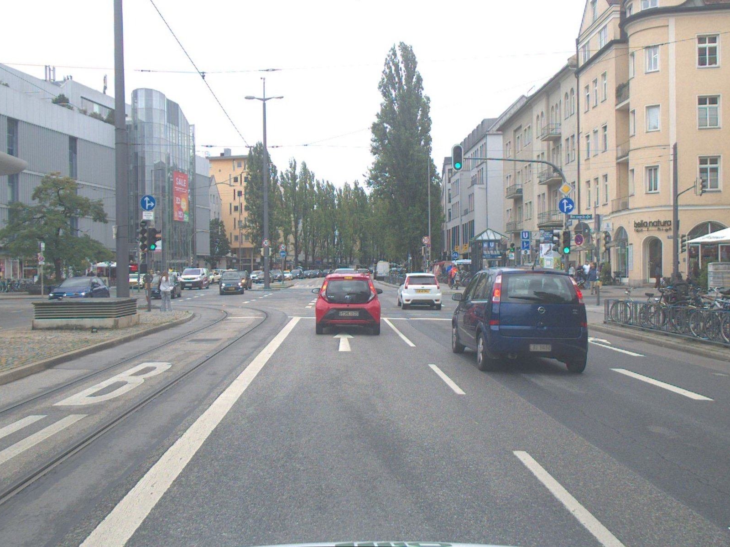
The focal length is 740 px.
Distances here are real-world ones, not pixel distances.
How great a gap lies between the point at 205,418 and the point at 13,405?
2.59 metres

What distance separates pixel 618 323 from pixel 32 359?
15963 mm

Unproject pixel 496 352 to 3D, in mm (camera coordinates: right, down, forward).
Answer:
(1972, 1124, 11091)

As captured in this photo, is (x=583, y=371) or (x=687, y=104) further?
(x=687, y=104)

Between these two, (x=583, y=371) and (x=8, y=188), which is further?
(x=8, y=188)

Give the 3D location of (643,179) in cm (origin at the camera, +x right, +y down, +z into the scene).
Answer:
(1863, -595, 4941)

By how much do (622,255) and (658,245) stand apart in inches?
149

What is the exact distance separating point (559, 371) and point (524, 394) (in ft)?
7.55

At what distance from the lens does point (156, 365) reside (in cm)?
1184

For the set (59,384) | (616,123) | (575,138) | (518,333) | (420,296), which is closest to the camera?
(59,384)

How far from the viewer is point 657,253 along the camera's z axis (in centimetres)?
5679

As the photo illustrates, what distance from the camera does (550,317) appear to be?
10925 mm

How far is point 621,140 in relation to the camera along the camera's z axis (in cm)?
5493

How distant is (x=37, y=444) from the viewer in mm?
6403

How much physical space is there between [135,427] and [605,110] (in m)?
55.7

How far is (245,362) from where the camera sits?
39.8 ft

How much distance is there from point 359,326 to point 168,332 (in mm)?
5007

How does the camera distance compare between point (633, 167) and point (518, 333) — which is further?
point (633, 167)

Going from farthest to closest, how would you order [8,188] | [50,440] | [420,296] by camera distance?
[8,188], [420,296], [50,440]

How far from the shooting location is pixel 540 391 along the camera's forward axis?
10352mm

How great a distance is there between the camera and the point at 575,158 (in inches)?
2535

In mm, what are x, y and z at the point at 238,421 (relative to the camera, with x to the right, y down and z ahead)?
(-1290, 1445, 7522)

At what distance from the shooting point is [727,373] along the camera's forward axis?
38.7 feet
